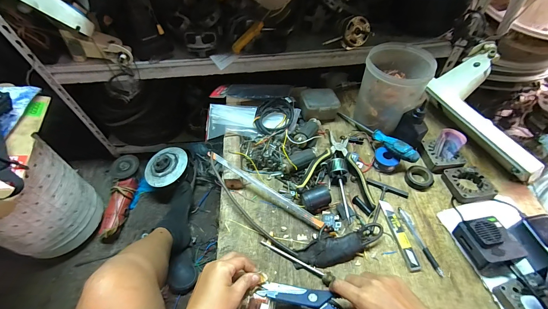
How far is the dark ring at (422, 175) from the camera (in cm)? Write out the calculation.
Opposite edges: (404, 178), (433, 178)
Physical span across the line of sight ≈ 6.4 cm
Span in the image = 433 − 404 = 29 px
Focal length ≈ 260 px
Depth = focal length × physical span ÷ span in the image = 260 × 6.4 ÷ 29 = 57.4 cm
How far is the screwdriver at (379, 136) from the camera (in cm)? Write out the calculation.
Opposite edges: (337, 113), (419, 158)
Physical span across the line of sight ≈ 22.6 cm
Span in the image = √((419 − 337)² + (158 − 113)²) = 94 px
Depth = focal length × physical span ÷ span in the image = 260 × 22.6 ÷ 94 = 62.5 cm
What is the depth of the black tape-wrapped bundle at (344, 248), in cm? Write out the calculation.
Opposite edges: (294, 252), (383, 229)
Physical span across the line of sight ≈ 17.0 cm
Span in the image = √((383 − 294)² + (252 − 229)²) = 92 px
Depth = focal length × physical span ÷ span in the image = 260 × 17.0 ÷ 92 = 48.0 cm
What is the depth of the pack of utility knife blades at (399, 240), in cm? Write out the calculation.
Opposite edges: (384, 200), (416, 271)
Physical span across the line of sight ≈ 14.9 cm
Span in the image = √((416 − 384)² + (271 − 200)²) = 78 px
Depth = focal length × physical span ÷ span in the image = 260 × 14.9 ÷ 78 = 49.7 cm
